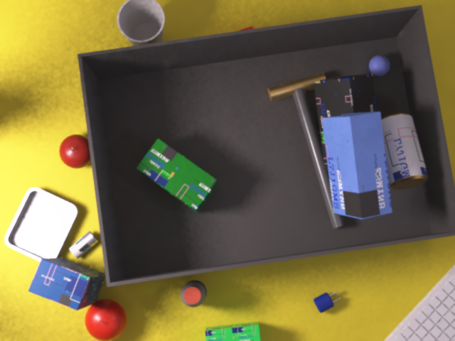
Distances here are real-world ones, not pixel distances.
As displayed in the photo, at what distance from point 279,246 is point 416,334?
29.9cm

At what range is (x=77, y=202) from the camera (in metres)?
1.385

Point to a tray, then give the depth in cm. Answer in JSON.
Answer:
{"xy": [42, 225], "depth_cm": 137.7}

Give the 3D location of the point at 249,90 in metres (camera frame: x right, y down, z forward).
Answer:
(0.043, -0.155, 1.406)

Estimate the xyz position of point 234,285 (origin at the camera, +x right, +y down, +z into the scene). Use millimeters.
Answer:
(13, 218, 1368)

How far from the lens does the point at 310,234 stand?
1.375 metres

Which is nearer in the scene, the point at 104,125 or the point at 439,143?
the point at 439,143

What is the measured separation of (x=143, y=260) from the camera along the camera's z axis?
1.370m

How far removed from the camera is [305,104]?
137.8 cm

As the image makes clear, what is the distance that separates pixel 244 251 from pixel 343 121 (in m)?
0.337

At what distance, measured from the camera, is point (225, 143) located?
1.395 m

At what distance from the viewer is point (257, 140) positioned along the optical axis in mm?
1395

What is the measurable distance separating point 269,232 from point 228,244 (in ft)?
0.268

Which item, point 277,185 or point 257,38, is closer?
point 257,38

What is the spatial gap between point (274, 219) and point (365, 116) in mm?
304

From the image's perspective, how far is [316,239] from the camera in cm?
137.4

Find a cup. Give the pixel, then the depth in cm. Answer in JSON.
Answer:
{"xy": [141, 21], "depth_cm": 141.1}

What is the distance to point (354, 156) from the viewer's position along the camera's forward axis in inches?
46.17

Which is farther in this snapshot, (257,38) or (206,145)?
(206,145)
